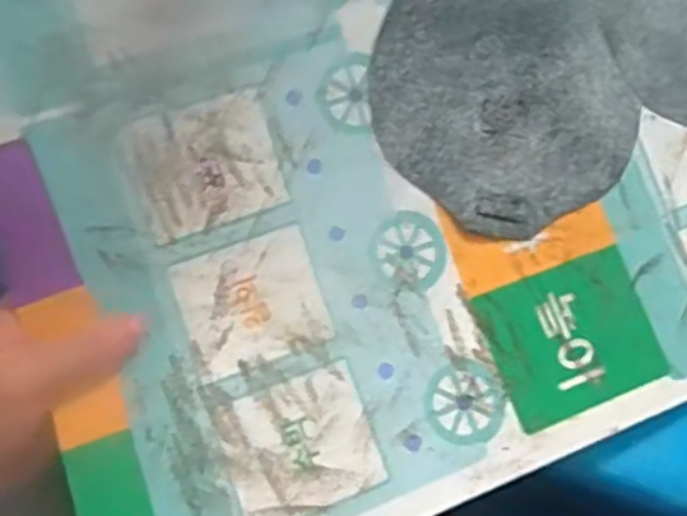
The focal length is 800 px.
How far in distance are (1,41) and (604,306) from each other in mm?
315

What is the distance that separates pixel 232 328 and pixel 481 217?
13.7 centimetres

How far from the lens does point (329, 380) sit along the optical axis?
398 mm

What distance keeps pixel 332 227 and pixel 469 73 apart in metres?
0.108

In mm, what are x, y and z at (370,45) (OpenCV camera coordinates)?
(14, -108, 398)

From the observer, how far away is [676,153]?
0.429 metres

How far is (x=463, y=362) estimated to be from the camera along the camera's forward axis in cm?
40.6

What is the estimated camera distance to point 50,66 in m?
0.355

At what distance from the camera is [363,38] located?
397 millimetres

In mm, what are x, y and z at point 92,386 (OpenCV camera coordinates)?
(-114, 58, 387)

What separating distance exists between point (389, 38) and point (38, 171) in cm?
17.7

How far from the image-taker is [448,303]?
410 mm

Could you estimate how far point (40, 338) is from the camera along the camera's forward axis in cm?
37.8

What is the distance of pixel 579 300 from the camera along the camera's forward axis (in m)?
0.416

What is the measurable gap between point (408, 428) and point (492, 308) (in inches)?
2.91

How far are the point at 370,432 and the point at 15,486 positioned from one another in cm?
16.1

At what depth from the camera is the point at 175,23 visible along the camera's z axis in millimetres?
368

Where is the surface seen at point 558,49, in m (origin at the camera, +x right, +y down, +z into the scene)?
(0.116, -0.113, 0.416)
